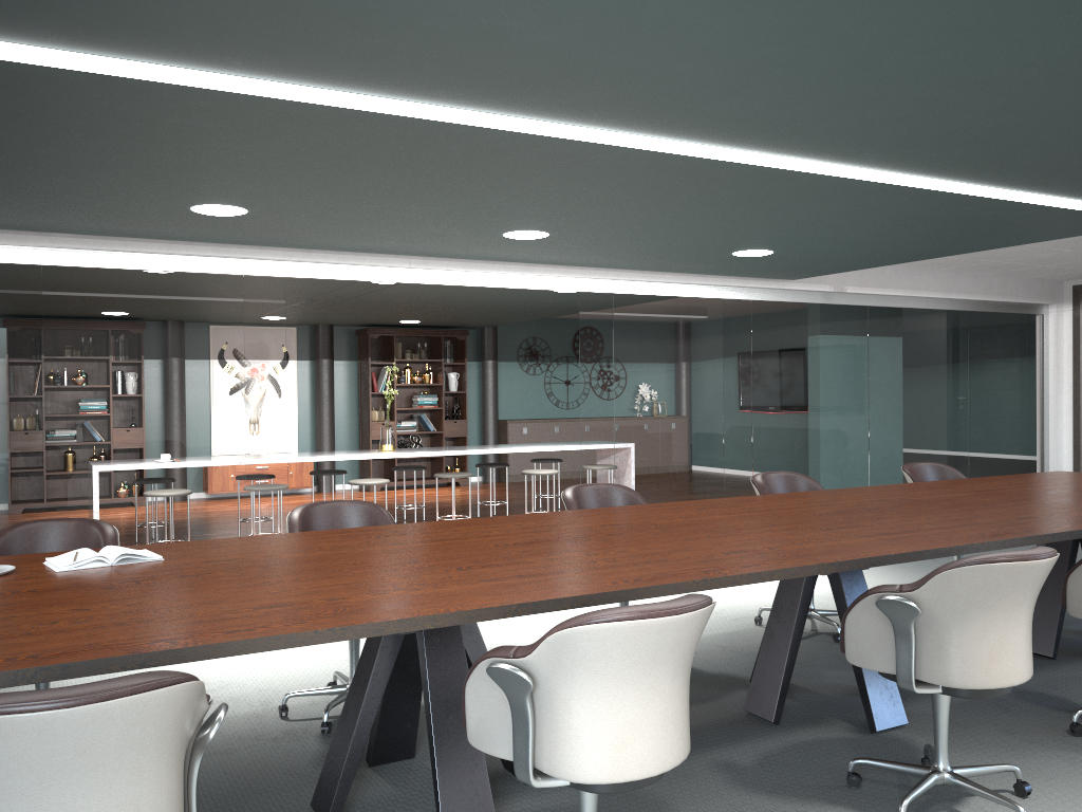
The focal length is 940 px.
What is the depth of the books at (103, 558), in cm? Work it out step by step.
Edges: (44, 564), (154, 552)
True size ≈ 31.9 cm
Apparent size = sqrt((154 - 44)^2 + (564 - 552)^2) = 111 px
Depth = focal length * true size / apparent size = 940 * 31.9 / 111 = 270.1 cm
